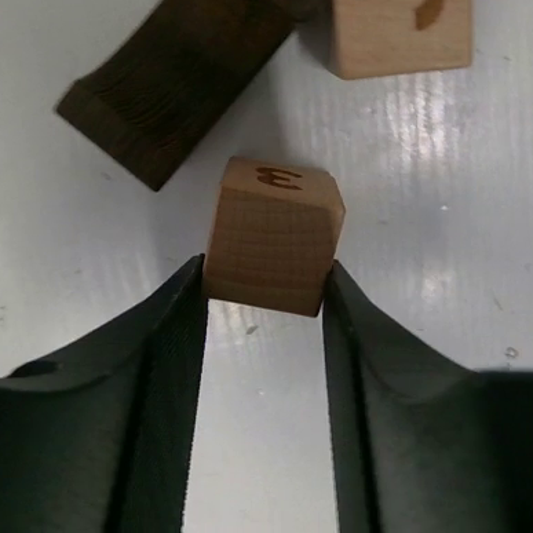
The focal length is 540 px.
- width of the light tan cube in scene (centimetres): 2.9
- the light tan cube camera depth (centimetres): 12.6
